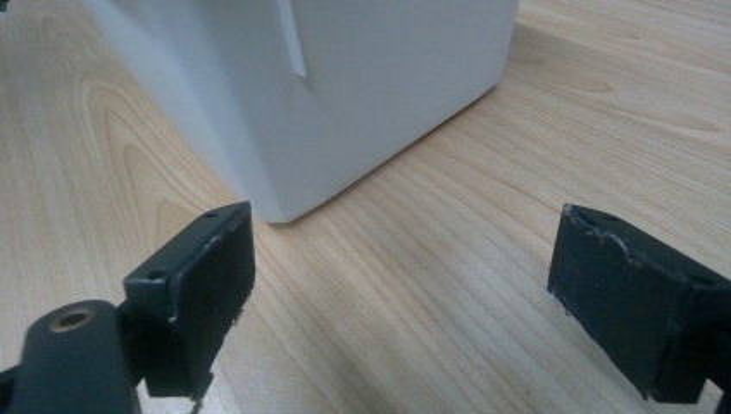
Measured from the camera, pixel (452, 150) is 18 cm away.
Between pixel (452, 150) and pixel (450, 109), the distance is 2 cm.
In camera coordinates, pixel (156, 309) has a depth of 6 cm.
Of pixel (19, 190) and pixel (650, 171), the one sitting further away is pixel (19, 190).
The actual distance between pixel (156, 301) and pixel (650, 171) is close to 19 cm.
